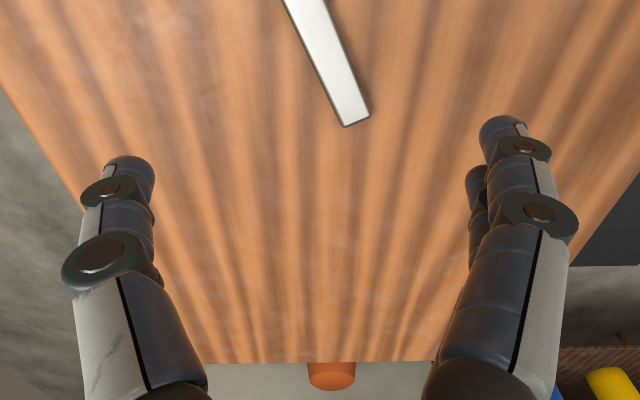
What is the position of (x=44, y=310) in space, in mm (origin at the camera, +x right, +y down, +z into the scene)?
(-1687, 677, 2017)

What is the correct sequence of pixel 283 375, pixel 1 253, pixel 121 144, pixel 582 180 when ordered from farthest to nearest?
pixel 283 375 > pixel 1 253 > pixel 582 180 > pixel 121 144

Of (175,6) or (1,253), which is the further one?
(1,253)

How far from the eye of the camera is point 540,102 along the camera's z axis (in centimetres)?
33.7

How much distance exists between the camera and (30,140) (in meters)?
1.247

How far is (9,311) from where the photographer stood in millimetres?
2022

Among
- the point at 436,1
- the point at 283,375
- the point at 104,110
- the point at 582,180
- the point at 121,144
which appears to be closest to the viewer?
the point at 436,1

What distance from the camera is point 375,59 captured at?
30.8 centimetres

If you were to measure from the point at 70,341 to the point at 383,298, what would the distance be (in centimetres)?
263.2

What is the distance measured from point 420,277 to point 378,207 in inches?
6.84

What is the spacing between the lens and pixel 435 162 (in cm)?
38.4

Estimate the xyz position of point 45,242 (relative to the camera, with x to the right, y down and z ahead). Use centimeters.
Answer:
(-134.8, 20.9, 161.7)

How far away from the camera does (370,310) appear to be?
0.592 m

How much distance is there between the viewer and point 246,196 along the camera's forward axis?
1.365 feet

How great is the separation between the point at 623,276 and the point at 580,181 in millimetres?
2021

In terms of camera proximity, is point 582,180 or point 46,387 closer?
point 582,180

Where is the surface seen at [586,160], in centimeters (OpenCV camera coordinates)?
(31.0, -4.6, 38.3)

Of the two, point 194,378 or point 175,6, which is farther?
point 175,6

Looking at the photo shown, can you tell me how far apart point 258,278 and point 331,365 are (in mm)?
1695

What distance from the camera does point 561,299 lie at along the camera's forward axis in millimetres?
56

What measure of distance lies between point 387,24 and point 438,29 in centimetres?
4.6

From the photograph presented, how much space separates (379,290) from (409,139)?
0.288 m

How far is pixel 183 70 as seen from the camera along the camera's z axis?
1.029 feet
